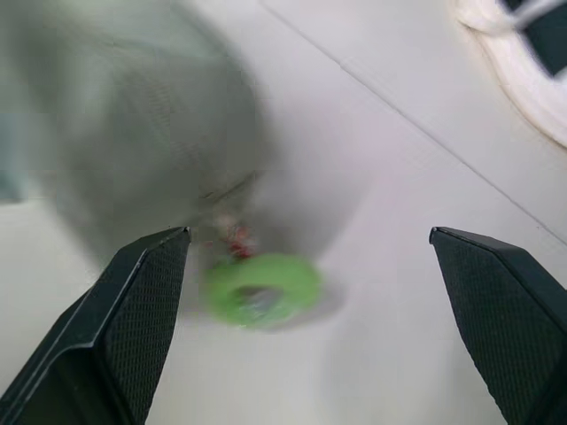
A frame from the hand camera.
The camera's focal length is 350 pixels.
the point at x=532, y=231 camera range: 28.8 centimetres
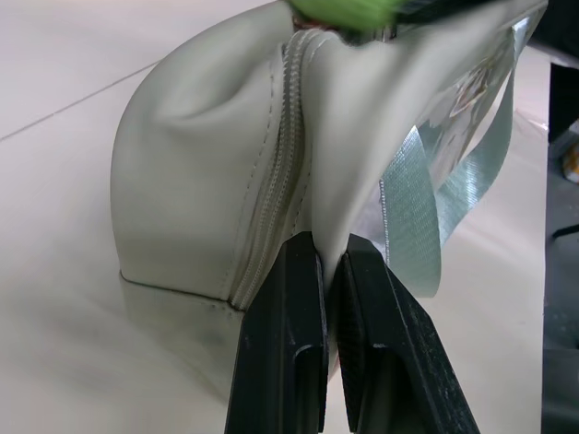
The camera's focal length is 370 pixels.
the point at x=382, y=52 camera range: 9.4 centimetres
